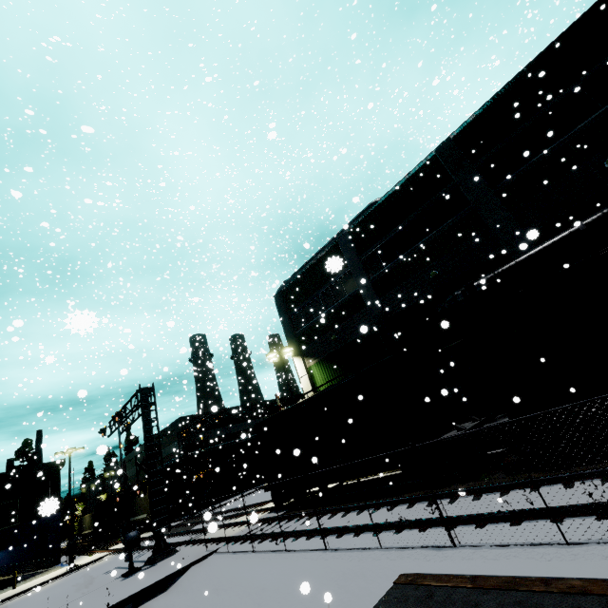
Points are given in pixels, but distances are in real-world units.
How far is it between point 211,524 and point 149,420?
49.3 feet

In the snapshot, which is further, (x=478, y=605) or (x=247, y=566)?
(x=247, y=566)

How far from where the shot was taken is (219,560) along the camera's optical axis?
12234 mm

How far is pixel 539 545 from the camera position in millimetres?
5500

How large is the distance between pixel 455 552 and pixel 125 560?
653 inches

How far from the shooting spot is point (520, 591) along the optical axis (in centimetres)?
262

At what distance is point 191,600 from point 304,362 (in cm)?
1522

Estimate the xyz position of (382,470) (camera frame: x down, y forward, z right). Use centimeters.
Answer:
(713, 1299, 335)

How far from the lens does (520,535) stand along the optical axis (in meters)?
5.95

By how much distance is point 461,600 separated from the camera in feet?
9.10

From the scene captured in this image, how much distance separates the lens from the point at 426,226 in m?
17.6

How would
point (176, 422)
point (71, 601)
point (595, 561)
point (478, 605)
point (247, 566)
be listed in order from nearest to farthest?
point (478, 605) → point (595, 561) → point (247, 566) → point (71, 601) → point (176, 422)

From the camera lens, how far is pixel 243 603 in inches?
314

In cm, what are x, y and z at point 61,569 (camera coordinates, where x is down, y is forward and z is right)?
(2350, 2691, -2148)

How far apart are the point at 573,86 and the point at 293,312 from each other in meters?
20.1

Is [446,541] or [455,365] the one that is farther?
[455,365]

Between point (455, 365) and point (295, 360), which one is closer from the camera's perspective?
point (455, 365)

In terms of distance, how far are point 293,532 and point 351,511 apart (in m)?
2.42

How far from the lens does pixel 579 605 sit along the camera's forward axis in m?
2.27

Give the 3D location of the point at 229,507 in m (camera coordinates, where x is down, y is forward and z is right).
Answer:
(20.53, 30.62, -7.51)

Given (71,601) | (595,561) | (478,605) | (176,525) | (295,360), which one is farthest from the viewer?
(176,525)

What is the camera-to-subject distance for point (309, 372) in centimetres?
2334

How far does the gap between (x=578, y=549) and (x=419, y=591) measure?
159 inches
